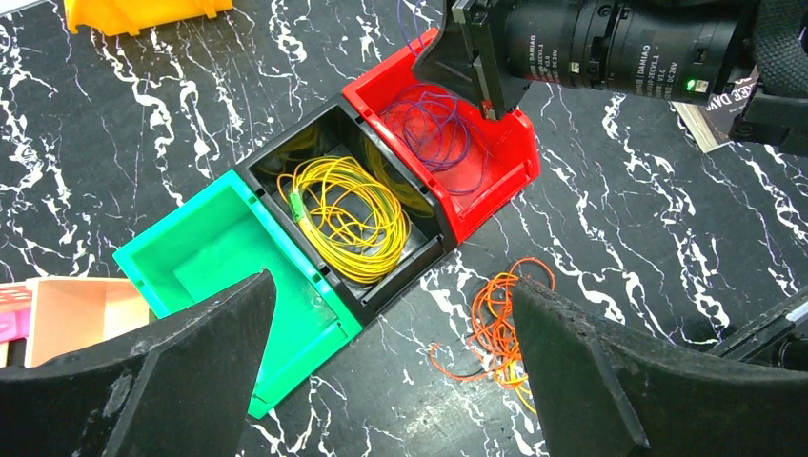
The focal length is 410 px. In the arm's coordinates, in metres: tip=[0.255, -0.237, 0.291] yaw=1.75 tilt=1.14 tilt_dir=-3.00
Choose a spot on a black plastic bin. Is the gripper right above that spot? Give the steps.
Black plastic bin: pixel (332, 132)
Spot straight below the gripper: (371, 319)
Gap right in the picture ≈ -0.044 m
Gap up in the picture ≈ 0.185 m
Picture right, in the arm's axes = (cos(yaw), sin(yaw)) = (cos(1.75), sin(1.75)) = (-0.178, 0.984)
Picture up, in the arm's axes = (-sin(yaw), cos(yaw)) = (-0.984, -0.178)
Move = gap right · picture right + gap up · picture up = -0.044 · (-0.178, 0.984) + 0.185 · (-0.984, -0.178) = (-0.174, -0.076) m
New position = tip + move = (0.255, -0.237) + (-0.174, -0.076) = (0.081, -0.313) m
Length of the move = √((-0.174)² + (-0.076)²) = 0.190 m
Lined up (within 0.02 m)? 0.190 ≥ 0.02, so no
